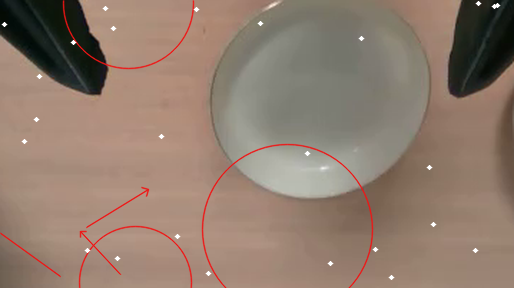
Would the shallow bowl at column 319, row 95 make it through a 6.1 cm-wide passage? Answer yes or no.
No.
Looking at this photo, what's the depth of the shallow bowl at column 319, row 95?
32.9 cm.
